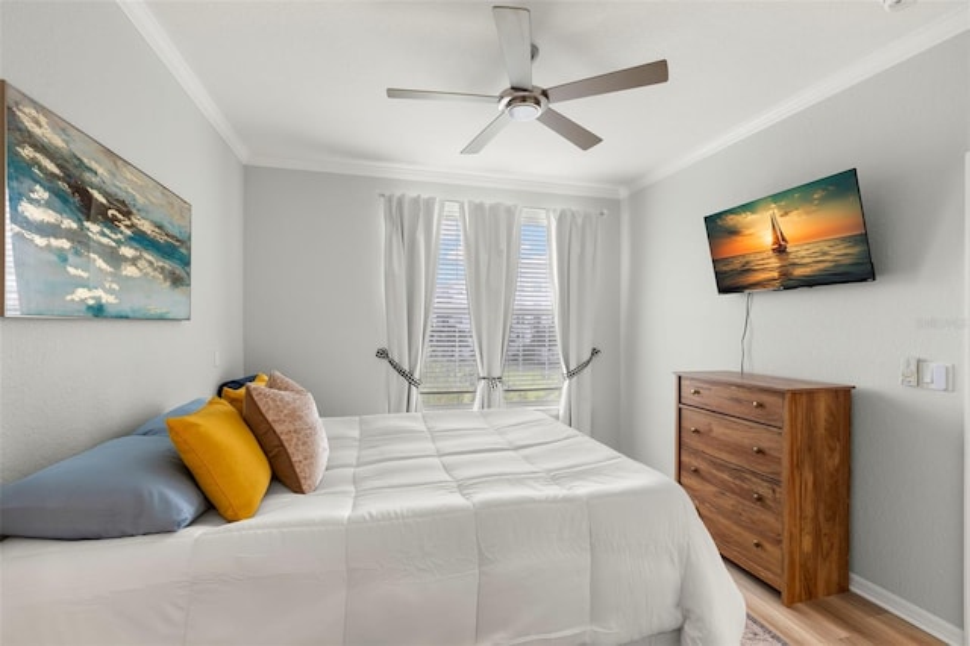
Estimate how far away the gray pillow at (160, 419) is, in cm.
183.3
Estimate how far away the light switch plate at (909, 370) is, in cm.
214.6
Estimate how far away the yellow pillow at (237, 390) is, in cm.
200.4
